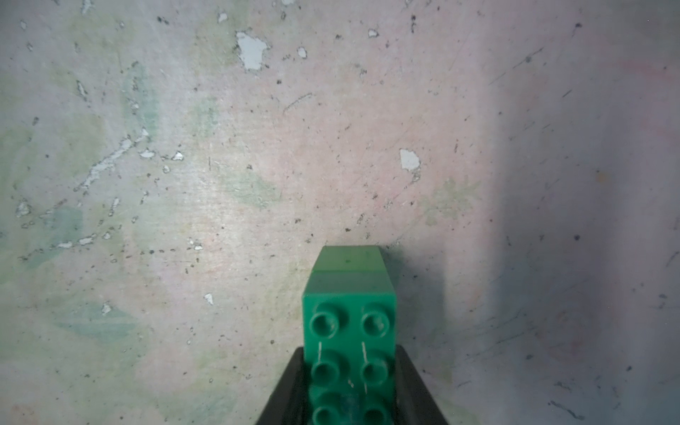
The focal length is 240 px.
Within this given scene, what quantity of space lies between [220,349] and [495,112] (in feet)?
0.664

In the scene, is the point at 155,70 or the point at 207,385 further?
the point at 207,385

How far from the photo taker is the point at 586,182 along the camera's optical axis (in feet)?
0.431

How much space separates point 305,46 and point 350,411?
0.485 feet

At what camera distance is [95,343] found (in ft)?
0.482

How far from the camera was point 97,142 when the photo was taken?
12.7 cm

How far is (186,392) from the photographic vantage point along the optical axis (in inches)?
6.03

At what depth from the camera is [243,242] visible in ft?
0.447

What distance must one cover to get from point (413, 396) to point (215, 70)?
0.154 m

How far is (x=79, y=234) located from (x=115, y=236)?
0.80 inches

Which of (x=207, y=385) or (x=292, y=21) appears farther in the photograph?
(x=207, y=385)

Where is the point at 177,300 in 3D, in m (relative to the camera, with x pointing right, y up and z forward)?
(-0.099, -0.045, 0.142)

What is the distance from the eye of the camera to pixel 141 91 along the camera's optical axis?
123 millimetres

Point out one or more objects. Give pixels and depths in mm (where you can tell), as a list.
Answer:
- long green brick [349,332]: 81 mm
- paler green brick [349,259]

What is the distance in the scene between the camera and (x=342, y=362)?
0.081m

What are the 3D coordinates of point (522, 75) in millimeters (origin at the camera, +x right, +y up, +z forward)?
(92, 68, 122)

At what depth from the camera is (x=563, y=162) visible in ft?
0.425
